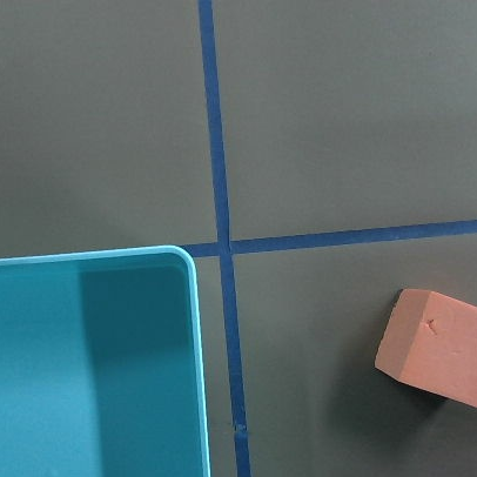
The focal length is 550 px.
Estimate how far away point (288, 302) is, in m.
0.403
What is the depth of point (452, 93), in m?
0.394
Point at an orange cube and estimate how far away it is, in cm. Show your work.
Position in the image: (449, 347)
Endpoints: (432, 391), (464, 302)
Span in pixels = √((464 − 432)² + (391 − 302)²) = 95 px
True span ≈ 6.0 cm
Distance from the camera = focal length × true span / span in pixels = 550 × 6.0 / 95 = 34.7 cm
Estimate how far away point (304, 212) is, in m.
0.400
